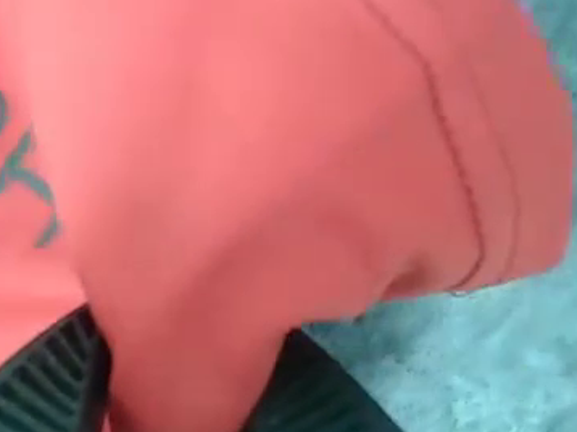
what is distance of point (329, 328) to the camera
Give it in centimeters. About 16.1 cm.
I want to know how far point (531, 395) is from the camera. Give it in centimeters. About 16.1 cm.
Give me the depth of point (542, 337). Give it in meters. About 0.158 m.
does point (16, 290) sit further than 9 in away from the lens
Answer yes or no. No.
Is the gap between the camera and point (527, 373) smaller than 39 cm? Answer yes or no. Yes.
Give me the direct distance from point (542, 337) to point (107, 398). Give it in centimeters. About 9.2 cm.
